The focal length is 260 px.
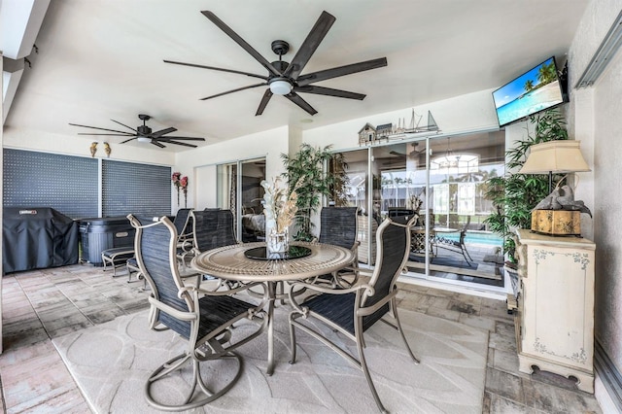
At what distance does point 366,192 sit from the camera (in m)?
4.87

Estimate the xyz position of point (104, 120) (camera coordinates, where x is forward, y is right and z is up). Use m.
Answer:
(4.77, -3.79, 1.58)

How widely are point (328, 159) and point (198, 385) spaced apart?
4.18m

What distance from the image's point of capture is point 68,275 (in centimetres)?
441

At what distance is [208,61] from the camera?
281 cm

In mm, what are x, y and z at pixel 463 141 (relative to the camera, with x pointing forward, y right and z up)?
(3945, 2305, 994)

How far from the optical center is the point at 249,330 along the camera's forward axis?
8.23 ft

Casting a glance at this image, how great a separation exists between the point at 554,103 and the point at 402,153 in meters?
2.14

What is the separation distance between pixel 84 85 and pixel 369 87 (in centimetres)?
369

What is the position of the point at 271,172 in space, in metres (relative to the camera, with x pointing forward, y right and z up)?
(5.44, -0.82, 0.72)

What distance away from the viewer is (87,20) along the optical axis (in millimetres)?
2172

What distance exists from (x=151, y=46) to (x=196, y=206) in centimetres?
537

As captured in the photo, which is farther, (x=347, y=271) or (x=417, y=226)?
(x=417, y=226)

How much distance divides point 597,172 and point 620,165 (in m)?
0.55

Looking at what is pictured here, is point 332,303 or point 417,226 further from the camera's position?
point 417,226

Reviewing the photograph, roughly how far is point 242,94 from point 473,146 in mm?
3507

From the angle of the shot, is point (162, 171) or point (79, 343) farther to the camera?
point (162, 171)

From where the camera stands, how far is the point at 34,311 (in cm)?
294

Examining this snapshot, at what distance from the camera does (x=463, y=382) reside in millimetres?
1765

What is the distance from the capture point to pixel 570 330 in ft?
5.69

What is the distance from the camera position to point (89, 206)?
6098mm

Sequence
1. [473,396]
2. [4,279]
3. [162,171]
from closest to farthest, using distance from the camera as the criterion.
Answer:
[473,396], [4,279], [162,171]

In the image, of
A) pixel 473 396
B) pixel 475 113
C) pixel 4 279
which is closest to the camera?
pixel 473 396
